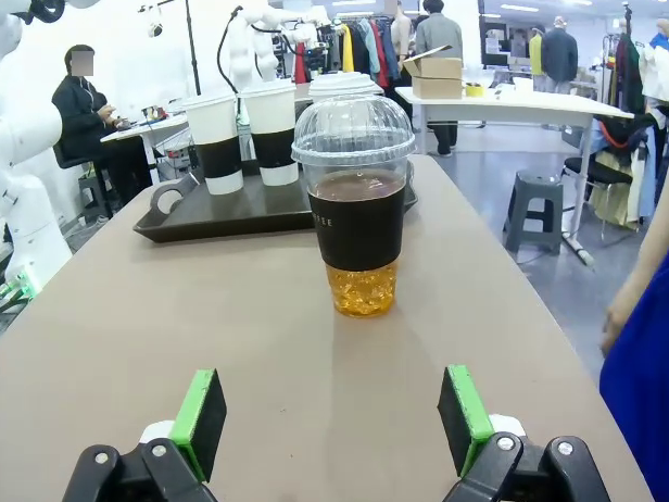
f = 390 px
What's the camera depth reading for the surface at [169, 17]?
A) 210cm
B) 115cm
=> A
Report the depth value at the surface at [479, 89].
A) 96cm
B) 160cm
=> B
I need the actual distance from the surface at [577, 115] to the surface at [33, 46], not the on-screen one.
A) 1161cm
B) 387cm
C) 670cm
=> B
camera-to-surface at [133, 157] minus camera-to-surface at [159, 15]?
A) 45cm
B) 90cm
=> A
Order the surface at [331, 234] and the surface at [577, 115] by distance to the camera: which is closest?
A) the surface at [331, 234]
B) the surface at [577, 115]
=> A
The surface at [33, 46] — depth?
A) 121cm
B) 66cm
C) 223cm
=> C
